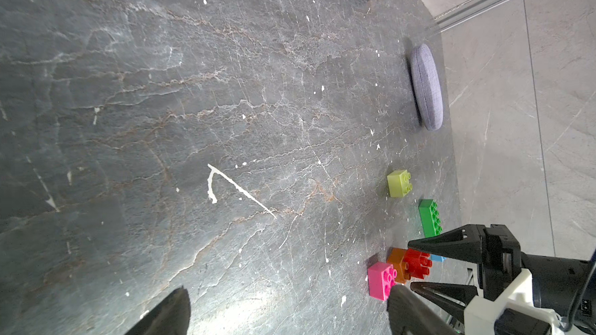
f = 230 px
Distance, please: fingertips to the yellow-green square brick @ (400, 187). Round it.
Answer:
29 cm.
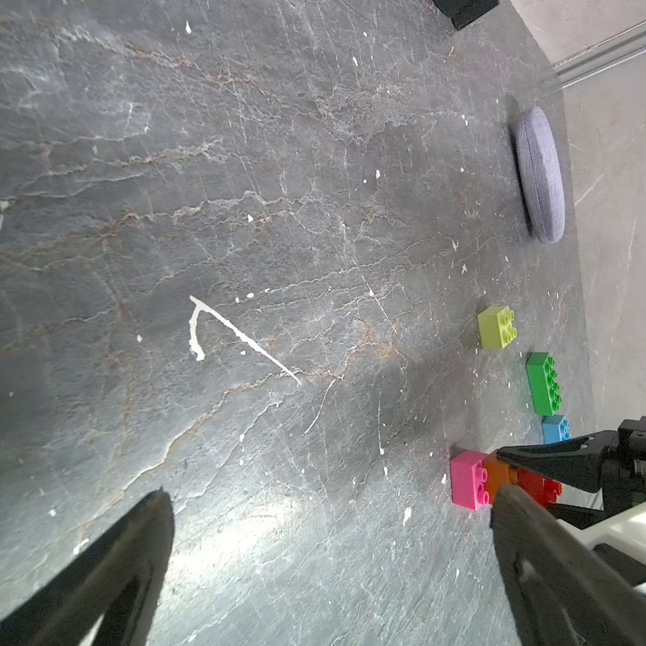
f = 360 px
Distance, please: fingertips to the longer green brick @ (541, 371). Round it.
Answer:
41 cm.
